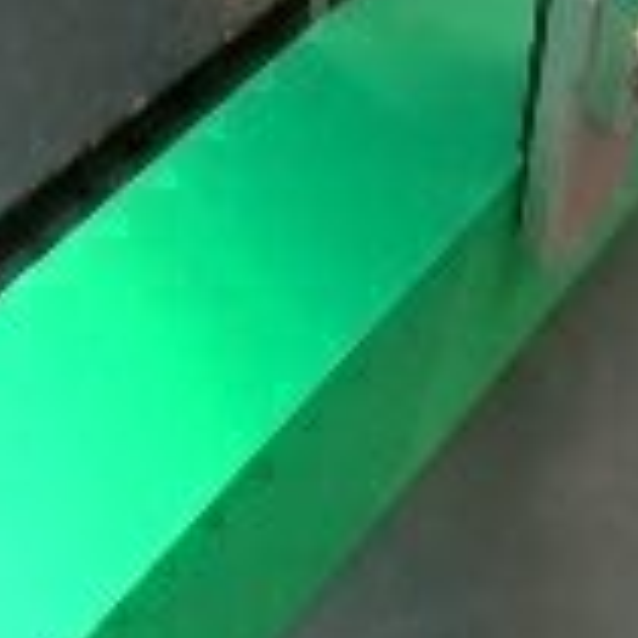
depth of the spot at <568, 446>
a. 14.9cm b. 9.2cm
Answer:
a
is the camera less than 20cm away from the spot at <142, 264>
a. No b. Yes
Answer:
b
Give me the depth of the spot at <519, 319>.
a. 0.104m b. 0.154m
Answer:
b
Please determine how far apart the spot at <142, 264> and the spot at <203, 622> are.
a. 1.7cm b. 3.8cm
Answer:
b
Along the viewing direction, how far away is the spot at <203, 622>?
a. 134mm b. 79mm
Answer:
a
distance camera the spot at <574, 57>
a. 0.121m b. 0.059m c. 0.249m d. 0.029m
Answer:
a
